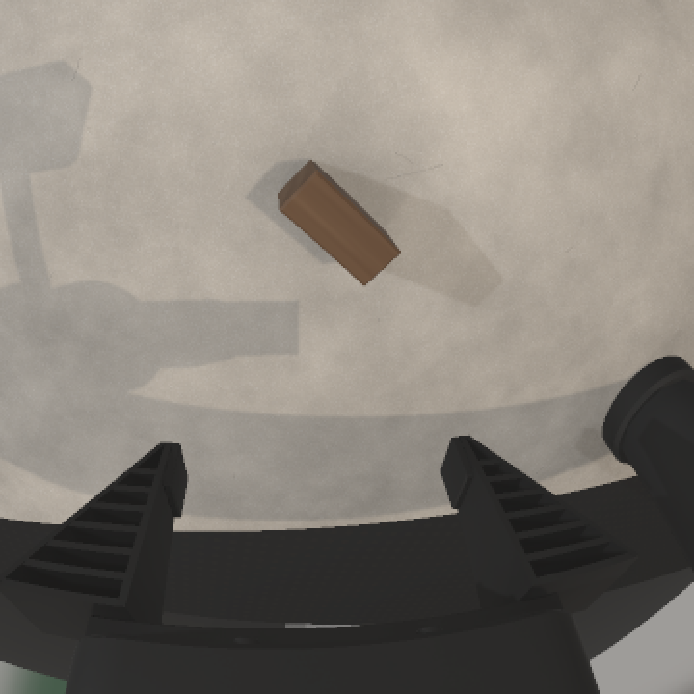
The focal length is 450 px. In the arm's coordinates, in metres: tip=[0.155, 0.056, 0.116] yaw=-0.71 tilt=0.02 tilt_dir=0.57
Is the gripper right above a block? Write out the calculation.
Block: at (336, 222)
Going straight down, the gripper lands at: (300, 299)
Error right in the picture ≈ 0.011 m
Error up in the picture ≈ 0.047 m
Picture right, in the arm's axes = (cos(yaw), sin(yaw)) = (cos(-0.71), sin(-0.71)) = (0.758, -0.652)
Picture up, in the arm's axes = (-sin(yaw), cos(yaw)) = (0.652, 0.758)
Move = error right · picture right + error up · picture up = 0.011 · (0.758, -0.652) + 0.047 · (0.652, 0.758) = (0.039, 0.028) m
Target = tip + move = (0.155, 0.056) + (0.039, 0.028) = (0.194, 0.084) m
Distance to move = √(0.039² + 0.028²) = 0.048 m
Lined up (within 0.02 m)? 0.048 ≥ 0.02, so no
